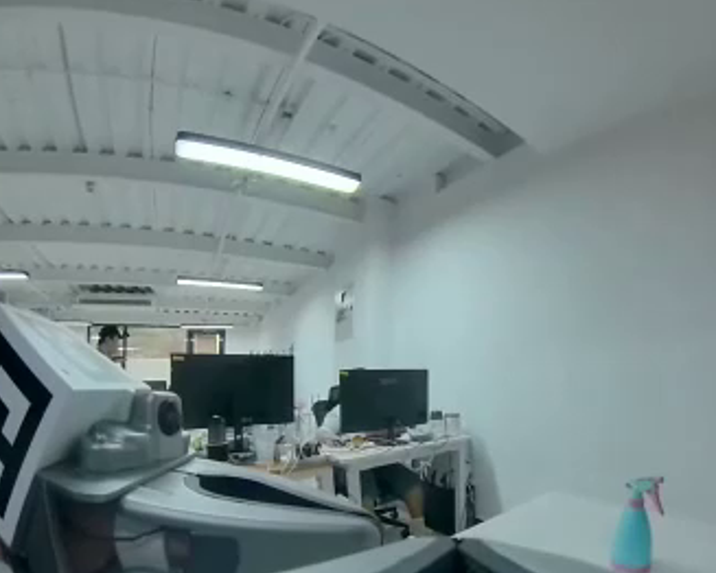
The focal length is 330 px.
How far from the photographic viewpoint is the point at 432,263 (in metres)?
2.699

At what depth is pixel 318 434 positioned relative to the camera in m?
1.981

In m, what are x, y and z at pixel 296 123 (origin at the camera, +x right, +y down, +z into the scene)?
(-0.469, -1.167, 2.458)

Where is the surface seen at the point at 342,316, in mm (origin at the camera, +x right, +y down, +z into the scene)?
(-168, 310, 3628)

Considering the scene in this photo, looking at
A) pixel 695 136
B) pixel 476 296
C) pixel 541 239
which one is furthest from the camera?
pixel 476 296

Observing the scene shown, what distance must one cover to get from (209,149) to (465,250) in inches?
69.62

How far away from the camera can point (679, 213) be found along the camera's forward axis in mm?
1082

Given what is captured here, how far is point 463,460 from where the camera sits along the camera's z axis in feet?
5.922

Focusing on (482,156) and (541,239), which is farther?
(482,156)

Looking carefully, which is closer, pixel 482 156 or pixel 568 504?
pixel 568 504

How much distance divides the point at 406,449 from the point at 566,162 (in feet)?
6.313

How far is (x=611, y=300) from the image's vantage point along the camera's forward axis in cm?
131.9

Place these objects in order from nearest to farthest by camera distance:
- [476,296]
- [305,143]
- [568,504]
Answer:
[568,504]
[476,296]
[305,143]

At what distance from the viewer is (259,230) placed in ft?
14.183

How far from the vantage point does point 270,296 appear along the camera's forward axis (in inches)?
230.72

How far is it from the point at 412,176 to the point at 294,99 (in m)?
1.236

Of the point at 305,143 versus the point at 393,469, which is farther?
the point at 305,143

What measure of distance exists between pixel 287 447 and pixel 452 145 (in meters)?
2.404

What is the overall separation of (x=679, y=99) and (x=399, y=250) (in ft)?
8.016

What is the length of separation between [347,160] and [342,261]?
1235 mm

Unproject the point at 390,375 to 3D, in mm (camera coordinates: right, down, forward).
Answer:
(184, 527, 1948)

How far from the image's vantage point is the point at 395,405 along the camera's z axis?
1.917 m

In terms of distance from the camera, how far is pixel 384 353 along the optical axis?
3.052 metres
